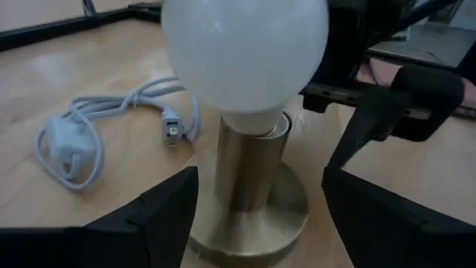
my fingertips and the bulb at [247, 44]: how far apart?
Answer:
2.3in
